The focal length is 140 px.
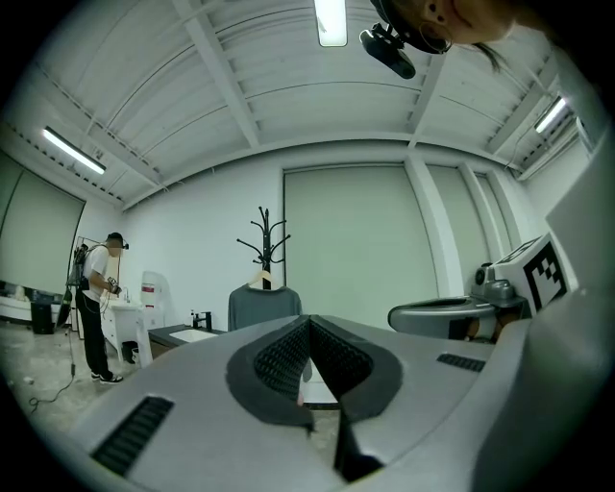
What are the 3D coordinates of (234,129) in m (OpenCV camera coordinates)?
(-0.884, -1.390, 1.367)

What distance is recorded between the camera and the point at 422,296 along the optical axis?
1.137m

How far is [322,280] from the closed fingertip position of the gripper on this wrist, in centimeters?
126.7

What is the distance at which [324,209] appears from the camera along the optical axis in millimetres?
1531

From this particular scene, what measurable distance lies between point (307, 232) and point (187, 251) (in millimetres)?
1492

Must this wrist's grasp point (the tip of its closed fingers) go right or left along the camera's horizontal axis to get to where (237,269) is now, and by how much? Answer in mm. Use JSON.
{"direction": "left", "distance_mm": 695}

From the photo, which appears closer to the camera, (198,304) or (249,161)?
(198,304)

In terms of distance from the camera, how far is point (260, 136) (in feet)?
4.798

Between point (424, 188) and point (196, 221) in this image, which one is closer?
point (424, 188)

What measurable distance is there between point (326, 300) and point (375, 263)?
57.9 centimetres

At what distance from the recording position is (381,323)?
1.142m

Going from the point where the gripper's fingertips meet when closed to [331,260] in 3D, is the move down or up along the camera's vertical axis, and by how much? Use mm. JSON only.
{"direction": "down", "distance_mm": 111}

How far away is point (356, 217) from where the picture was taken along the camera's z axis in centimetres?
145.3

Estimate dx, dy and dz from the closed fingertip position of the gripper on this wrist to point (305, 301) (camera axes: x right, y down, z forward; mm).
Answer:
(-36, 489, 1197)

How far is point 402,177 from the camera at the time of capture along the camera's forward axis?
1501 millimetres

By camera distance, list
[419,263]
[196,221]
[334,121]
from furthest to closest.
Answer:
1. [196,221]
2. [334,121]
3. [419,263]

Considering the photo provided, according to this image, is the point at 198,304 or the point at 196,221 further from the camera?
the point at 196,221

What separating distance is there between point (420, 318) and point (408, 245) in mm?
1505

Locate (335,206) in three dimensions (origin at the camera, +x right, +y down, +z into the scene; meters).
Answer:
(0.301, -0.410, 1.522)

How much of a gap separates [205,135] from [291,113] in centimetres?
112.3

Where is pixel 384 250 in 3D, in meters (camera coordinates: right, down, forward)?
(0.751, 0.064, 1.318)

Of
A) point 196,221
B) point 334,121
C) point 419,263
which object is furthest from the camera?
point 196,221

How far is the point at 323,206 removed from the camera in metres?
1.543

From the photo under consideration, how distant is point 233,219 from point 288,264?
79.0 centimetres

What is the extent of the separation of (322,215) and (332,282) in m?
0.701

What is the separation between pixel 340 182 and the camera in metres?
1.597

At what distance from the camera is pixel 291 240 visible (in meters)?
1.491
